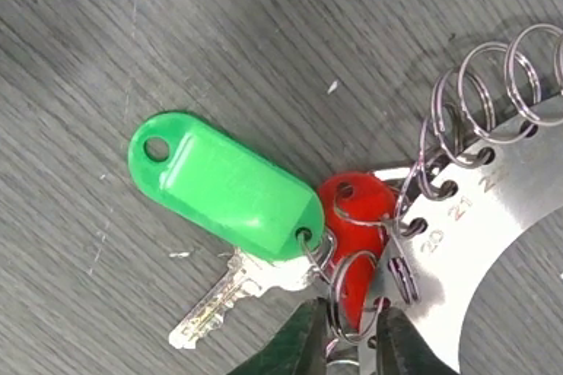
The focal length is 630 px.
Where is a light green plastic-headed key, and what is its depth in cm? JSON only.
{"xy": [194, 169], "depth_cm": 14.4}
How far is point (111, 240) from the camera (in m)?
0.154
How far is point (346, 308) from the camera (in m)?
0.165
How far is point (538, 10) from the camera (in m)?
0.140
